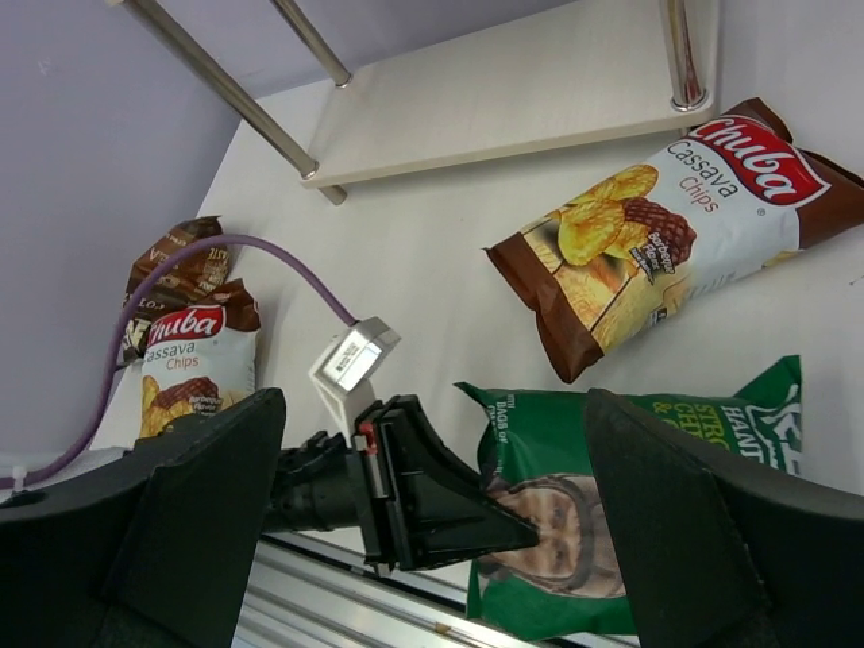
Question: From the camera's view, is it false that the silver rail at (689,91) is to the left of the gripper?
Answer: yes

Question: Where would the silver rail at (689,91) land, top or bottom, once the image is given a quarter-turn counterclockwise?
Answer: top

